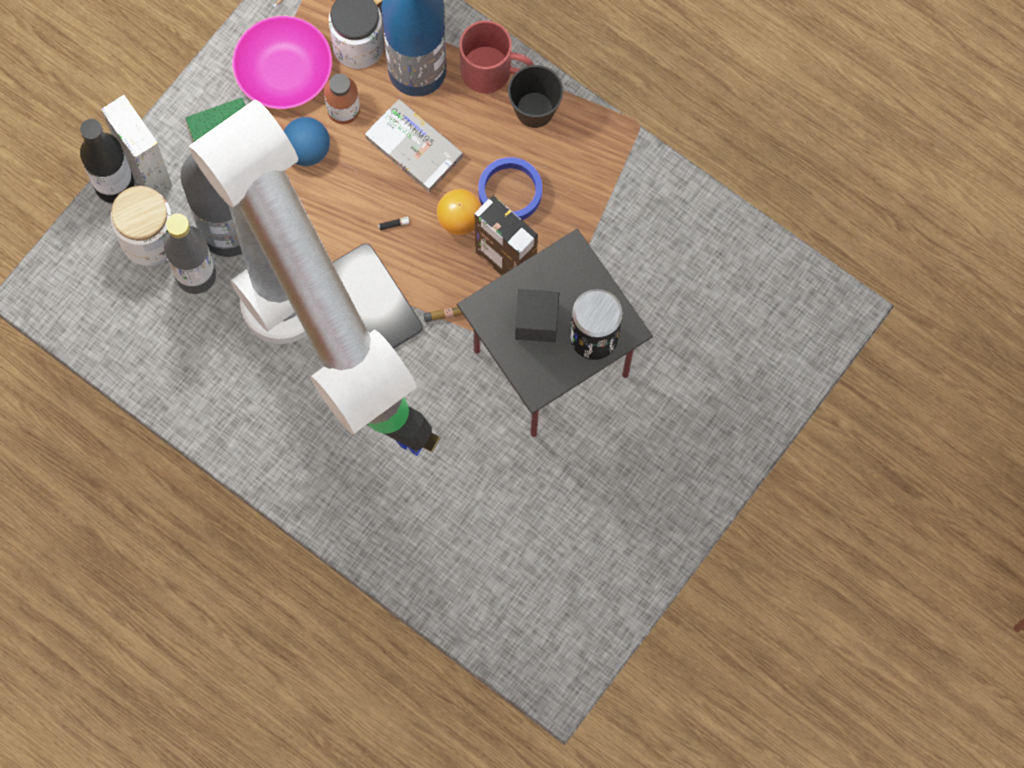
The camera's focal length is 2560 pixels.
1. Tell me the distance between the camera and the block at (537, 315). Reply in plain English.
Approximately 3.45 m.
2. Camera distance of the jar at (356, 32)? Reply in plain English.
Approximately 3.72 m.
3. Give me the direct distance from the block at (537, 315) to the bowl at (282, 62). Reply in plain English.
Best guess: 0.66 m.
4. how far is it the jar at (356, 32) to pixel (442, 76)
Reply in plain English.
Around 0.16 m.
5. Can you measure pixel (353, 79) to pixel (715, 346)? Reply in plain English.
About 0.68 m apart.
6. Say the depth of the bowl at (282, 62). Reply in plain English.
Close to 3.83 m.
